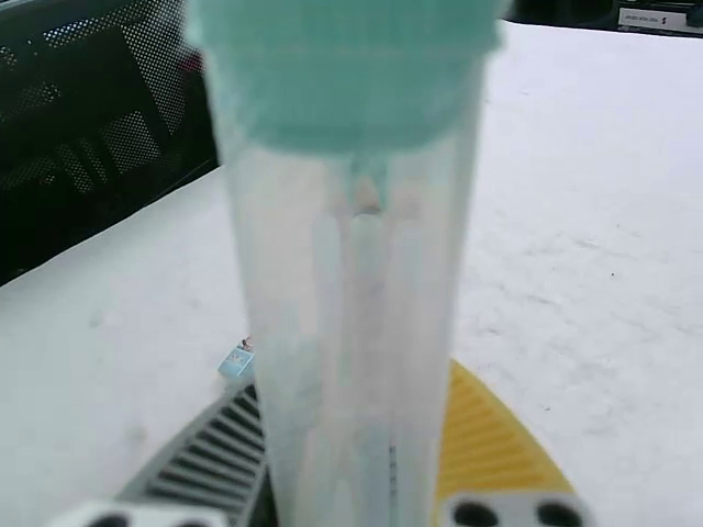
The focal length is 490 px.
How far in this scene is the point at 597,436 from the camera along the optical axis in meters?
0.223

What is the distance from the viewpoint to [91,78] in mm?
522

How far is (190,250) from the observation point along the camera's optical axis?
407mm

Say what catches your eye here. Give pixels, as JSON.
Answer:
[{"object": "pouch", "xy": [352, 276]}]

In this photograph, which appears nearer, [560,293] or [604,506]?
[604,506]

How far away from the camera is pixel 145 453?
26.9cm

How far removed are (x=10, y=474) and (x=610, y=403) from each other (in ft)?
1.037

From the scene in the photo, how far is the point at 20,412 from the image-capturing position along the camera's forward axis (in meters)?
0.307

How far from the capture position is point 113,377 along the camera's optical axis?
0.315m

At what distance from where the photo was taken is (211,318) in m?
0.339

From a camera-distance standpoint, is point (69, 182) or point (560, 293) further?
point (69, 182)

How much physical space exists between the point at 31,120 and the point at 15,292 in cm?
19.6

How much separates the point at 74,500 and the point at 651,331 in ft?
1.023

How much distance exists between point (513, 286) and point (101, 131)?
1.597ft

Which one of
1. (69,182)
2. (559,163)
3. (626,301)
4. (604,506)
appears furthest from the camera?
(69,182)

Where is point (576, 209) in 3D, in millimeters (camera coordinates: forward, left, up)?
(341, -153, 37)

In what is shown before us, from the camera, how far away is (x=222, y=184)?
48.1 centimetres

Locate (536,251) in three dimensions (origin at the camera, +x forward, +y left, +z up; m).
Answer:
(0.319, -0.118, 0.007)
